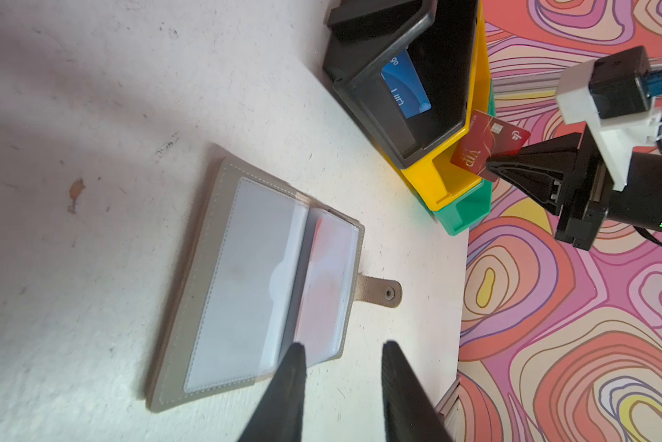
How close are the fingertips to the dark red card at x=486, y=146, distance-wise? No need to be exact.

299 millimeters

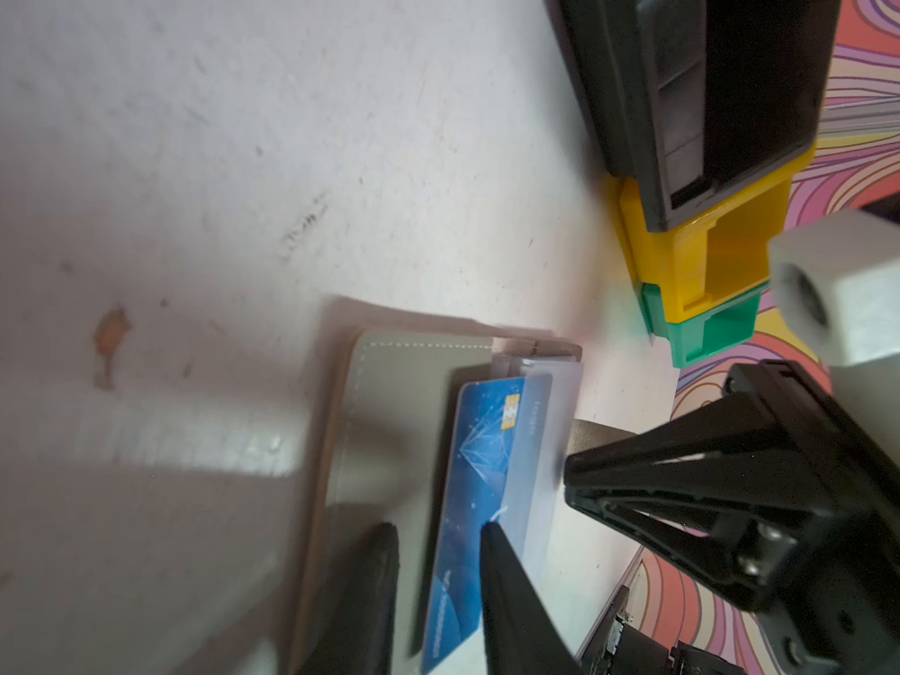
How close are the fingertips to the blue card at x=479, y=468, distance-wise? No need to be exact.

39 millimeters

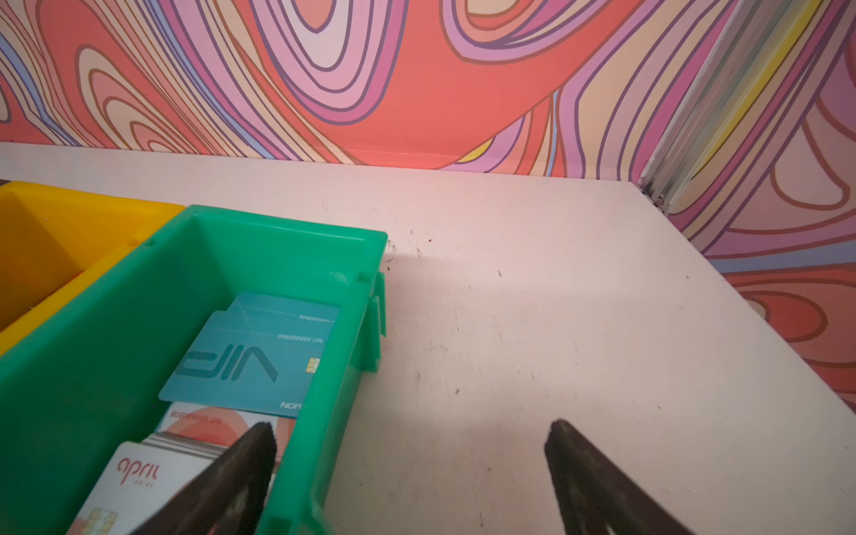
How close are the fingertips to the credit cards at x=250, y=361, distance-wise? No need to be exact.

118 millimeters

